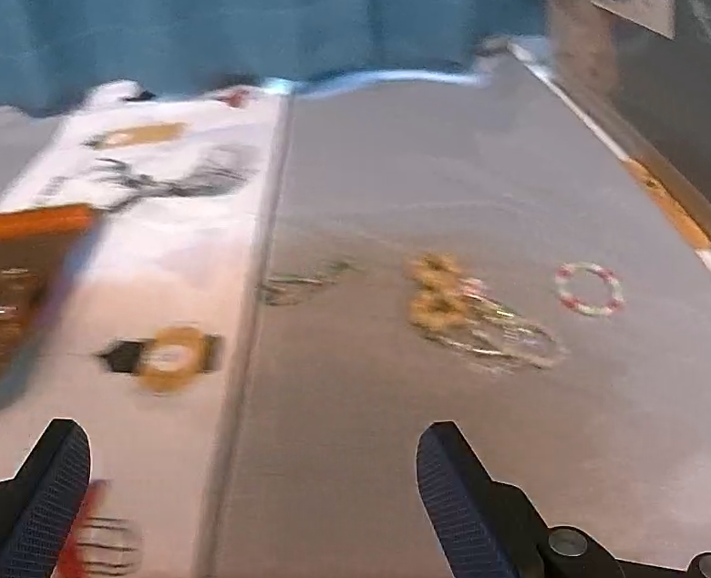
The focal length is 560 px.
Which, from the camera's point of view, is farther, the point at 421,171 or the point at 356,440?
the point at 421,171

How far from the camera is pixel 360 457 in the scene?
0.908ft

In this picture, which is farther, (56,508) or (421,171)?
(421,171)

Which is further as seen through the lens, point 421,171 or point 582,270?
point 421,171

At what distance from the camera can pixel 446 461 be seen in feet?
0.32

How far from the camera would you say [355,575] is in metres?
0.23

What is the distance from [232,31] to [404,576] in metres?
0.67

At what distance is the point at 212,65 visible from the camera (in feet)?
2.27

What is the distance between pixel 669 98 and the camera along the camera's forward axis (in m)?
0.43

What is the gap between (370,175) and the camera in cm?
51.4

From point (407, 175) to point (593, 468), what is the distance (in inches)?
12.73

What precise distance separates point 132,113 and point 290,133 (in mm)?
266

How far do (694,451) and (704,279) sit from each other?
15.4 cm

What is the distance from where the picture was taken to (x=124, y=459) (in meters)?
0.27

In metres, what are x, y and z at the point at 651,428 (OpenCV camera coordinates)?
(0.167, 0.076, 0.275)

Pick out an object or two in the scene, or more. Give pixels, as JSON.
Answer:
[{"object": "bracelets", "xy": [476, 318]}]

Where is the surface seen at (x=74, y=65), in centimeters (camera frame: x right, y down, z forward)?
(-40.5, -33.6, 70.8)

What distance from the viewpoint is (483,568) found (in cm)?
7.9
